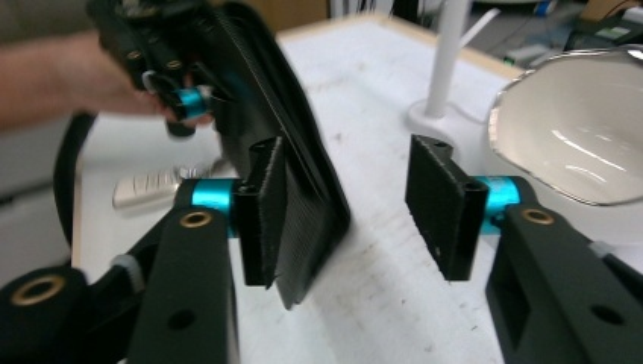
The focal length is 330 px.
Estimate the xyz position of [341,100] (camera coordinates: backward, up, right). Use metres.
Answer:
(-0.400, 0.098, 0.025)

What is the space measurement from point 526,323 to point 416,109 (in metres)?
0.33

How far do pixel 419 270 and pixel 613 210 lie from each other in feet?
0.38

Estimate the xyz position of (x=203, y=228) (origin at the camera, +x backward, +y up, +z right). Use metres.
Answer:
(-0.071, -0.010, -0.025)

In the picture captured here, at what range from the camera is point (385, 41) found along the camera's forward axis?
52.0cm

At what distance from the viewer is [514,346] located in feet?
0.22

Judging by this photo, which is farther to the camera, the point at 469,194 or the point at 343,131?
the point at 343,131

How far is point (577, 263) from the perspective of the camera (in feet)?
0.20

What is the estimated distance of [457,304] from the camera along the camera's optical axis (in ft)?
0.70

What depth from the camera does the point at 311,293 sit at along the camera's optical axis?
0.739 feet

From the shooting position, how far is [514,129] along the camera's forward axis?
0.790 feet

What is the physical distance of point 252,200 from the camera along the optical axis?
80mm

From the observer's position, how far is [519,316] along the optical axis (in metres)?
0.07

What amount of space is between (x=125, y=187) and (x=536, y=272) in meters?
0.32

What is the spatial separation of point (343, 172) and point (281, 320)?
147mm

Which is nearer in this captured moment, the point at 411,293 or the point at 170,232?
the point at 170,232

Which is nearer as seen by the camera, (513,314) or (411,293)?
(513,314)

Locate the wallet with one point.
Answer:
(288, 152)
